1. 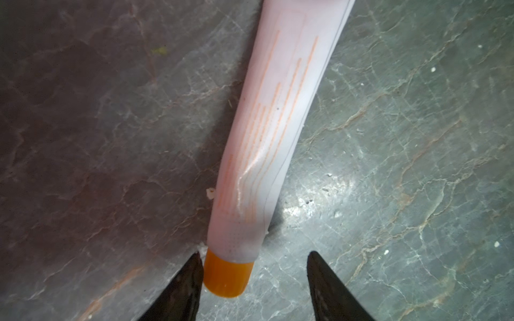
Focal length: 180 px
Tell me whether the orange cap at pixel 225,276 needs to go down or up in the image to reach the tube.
Up.

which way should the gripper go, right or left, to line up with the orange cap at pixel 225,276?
Left.

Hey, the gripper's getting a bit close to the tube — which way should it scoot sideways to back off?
Left.

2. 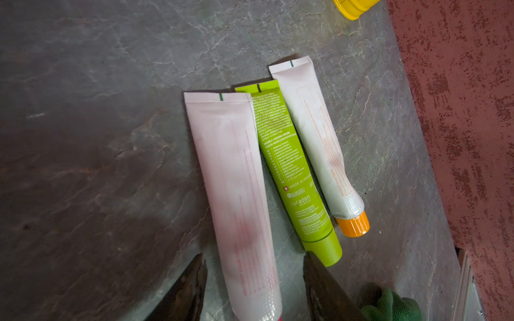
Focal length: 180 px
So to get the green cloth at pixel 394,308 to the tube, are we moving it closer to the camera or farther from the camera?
Closer.

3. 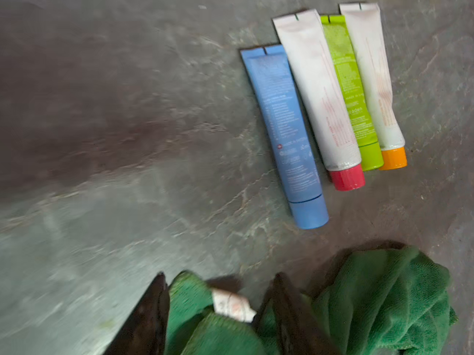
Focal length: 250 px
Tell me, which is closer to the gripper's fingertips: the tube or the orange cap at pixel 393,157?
The tube.

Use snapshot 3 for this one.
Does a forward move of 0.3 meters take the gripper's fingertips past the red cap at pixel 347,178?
Yes.

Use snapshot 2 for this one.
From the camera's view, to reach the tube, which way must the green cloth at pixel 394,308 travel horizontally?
Left.

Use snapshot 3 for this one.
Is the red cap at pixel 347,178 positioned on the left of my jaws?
No.

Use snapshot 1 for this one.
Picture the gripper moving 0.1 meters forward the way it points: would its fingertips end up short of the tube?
No.

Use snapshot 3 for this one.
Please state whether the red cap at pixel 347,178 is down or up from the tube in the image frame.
Down.

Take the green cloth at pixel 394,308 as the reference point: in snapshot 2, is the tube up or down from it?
Up.

